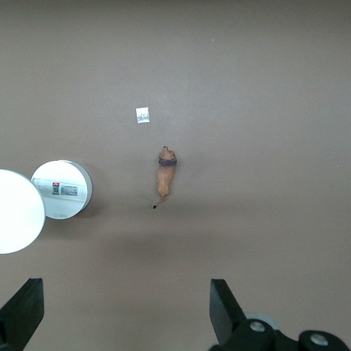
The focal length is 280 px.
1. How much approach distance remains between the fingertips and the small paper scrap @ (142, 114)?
about 40.8 centimetres
